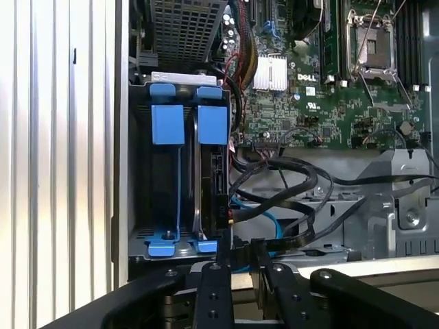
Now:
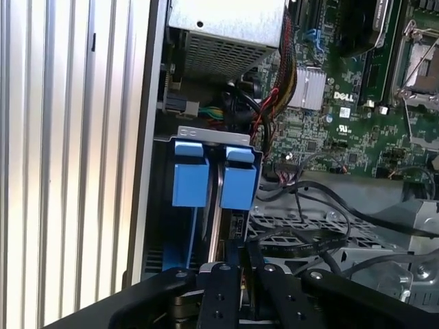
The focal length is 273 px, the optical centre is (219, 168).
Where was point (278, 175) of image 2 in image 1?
[259, 153]
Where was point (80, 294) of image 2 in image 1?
[75, 302]
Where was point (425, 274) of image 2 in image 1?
[415, 221]
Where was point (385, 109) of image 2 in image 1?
[345, 82]
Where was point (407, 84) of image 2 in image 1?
[360, 61]
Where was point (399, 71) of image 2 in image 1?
[351, 51]
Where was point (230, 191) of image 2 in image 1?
[205, 127]
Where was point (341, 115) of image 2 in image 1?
[307, 94]
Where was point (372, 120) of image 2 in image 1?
[336, 96]
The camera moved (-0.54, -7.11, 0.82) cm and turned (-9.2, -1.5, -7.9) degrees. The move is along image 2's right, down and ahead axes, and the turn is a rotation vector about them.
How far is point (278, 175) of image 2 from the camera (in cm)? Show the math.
In image 1: (259, 153)
Lens distortion: small
Without the rotation = (259, 153) rotated by (9.2, 1.5, 7.9) degrees = (272, 115)
Disparity in y = 115 - 175 = -60 px
Pixels from centre = 115 - 168 = -53 px
Depth = (focal length * move down - pixels from centre * move ahead) / disparity = (273 * (-7.11) - (-53) * 0.82) / (-60) = (-1941.03 - (-43.46)) / (-60) = -1897.57 / (-60) = 31.6 cm
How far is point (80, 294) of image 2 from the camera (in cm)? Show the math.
In image 1: (75, 302)
Lens distortion: small
Without the rotation = (75, 302) rotated by (9.2, 1.5, 7.9) degrees = (79, 231)
Disparity in y = 231 - 294 = -63 px
Pixels from centre = 231 - 168 = 63 px
Depth = (focal length * move down - pixels from centre * move ahead) / disparity = (273 * (-7.11) - 63 * 0.82) / (-63) = (-1941.03 - 51.66) / (-63) = -1992.69 / (-63) = 31.6 cm
